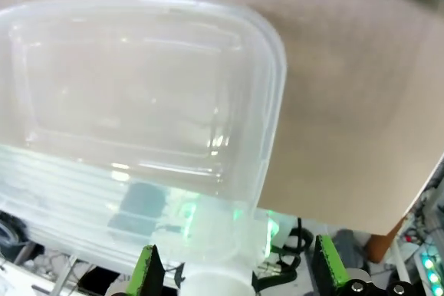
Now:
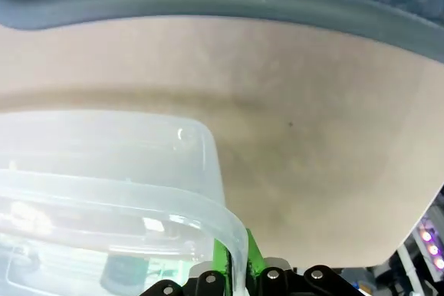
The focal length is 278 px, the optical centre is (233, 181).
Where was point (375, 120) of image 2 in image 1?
[384, 73]
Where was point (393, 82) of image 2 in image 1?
[400, 42]
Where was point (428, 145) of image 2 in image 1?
[431, 107]
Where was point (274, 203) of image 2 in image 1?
[294, 140]
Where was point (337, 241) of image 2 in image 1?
[346, 195]
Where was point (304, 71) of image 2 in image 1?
[329, 21]
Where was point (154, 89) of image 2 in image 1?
[210, 18]
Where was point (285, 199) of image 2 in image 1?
[303, 137]
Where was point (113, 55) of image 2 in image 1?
out of view
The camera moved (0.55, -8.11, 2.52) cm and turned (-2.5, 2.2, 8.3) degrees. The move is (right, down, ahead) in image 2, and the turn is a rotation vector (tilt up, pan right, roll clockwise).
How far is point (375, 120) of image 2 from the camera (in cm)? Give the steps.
Same point in image 1: (384, 73)
Lens distortion: too large to triangulate
Depth: about 19.2 cm
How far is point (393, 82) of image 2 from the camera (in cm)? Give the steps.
Same point in image 1: (400, 42)
Lens distortion: too large to triangulate
Depth: about 16.9 cm
